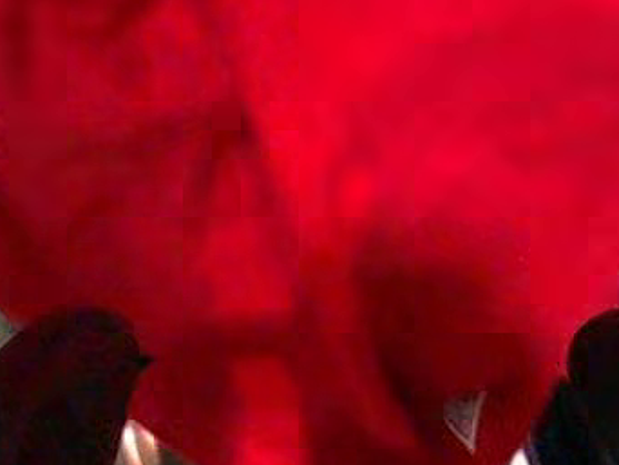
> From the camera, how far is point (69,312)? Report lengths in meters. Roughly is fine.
~0.09 m
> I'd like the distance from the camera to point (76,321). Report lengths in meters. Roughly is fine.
~0.09 m
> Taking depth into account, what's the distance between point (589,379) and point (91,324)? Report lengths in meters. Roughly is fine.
~0.07 m
